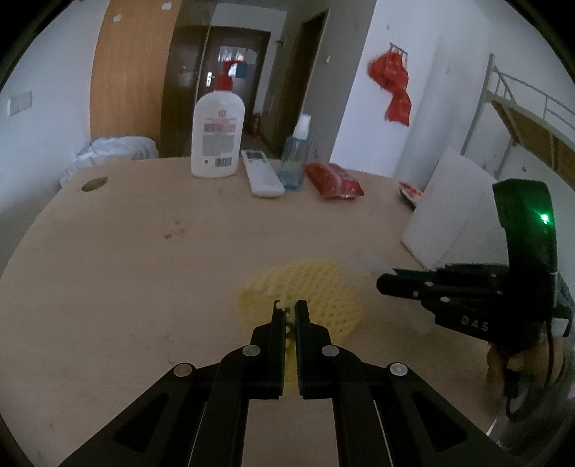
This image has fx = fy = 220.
- Measure the blue spray bottle at column 297, row 158 to the white pump bottle at column 217, row 140, straight line. Answer in m.
- 0.123 m
- For this photo, is the wooden table at column 144, row 259 or the spot at pixel column 302, row 425 closer to the camera?
- the spot at pixel column 302, row 425
- how far apart the spot at pixel column 379, row 88 and the spot at pixel column 279, row 223
Answer in m.
- 1.634 m
- Less than 0.68 m from the camera: is that where the red packet at column 334, row 178 is?
- yep
